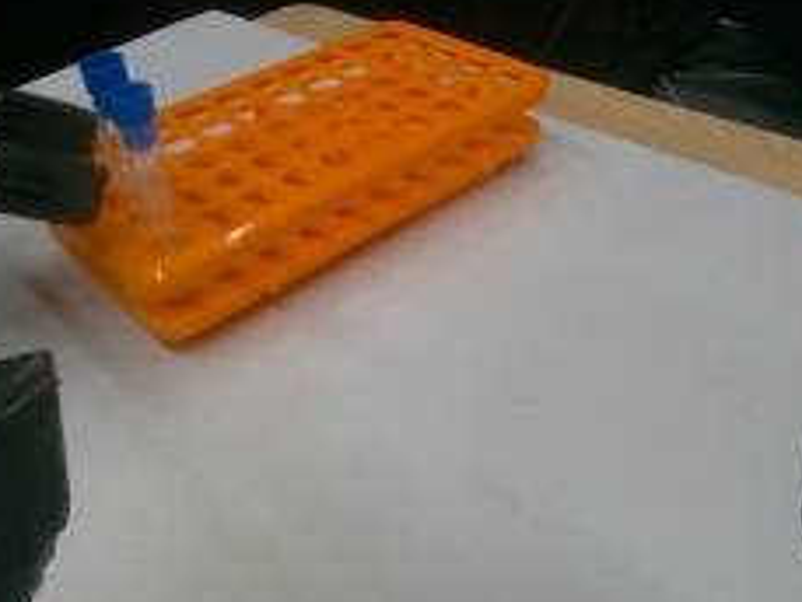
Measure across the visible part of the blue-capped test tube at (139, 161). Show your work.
Actual size: about 6.2 cm
Edges: (124, 87), (158, 248)
Size in pixels = sqrt((158 - 124)^2 + (248 - 87)^2) = 165 px
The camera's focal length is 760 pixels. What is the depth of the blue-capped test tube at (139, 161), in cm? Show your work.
Depth = focal length * actual size / size in pixels = 760 * 6.2 / 165 = 28.6 cm
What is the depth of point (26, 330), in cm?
34.0
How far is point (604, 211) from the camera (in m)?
0.378
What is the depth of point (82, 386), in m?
0.312
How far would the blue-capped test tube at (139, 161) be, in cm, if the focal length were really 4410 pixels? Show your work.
Depth = focal length * actual size / size in pixels = 4410 * 6.2 / 165 = 165.7 cm
